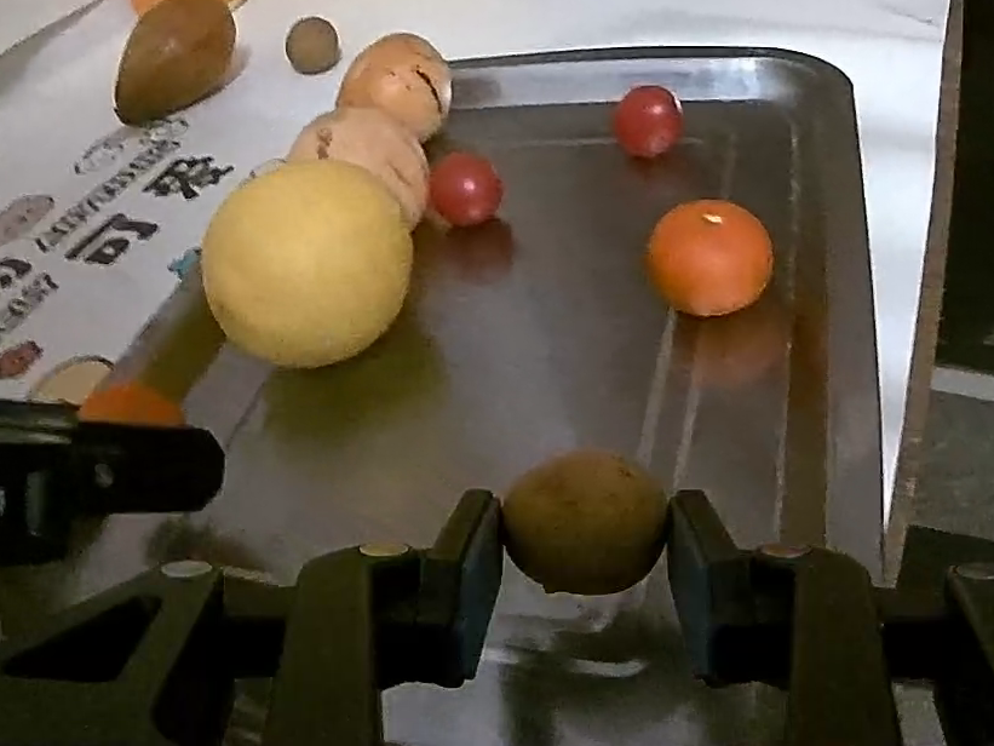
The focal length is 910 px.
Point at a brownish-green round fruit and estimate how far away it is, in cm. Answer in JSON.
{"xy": [587, 522], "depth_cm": 13.5}
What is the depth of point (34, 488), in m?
0.115
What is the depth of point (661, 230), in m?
0.242
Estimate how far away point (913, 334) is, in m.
0.242
